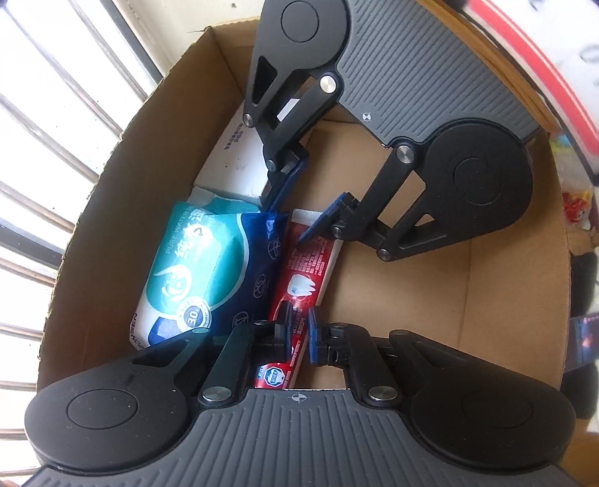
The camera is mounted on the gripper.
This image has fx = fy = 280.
depth reading for the spot at pixel x=312, y=454 (cm) = 4.5
shallower of the spot at pixel x=409, y=442 and the spot at pixel x=483, y=367 = spot at pixel x=409, y=442
farther one between the spot at pixel x=251, y=396 and the spot at pixel x=104, y=46 = spot at pixel x=104, y=46
viewer distance to the spot at pixel x=218, y=391 (cm) = 6.3
depth at the spot at pixel x=276, y=458 (cm) = 4.4
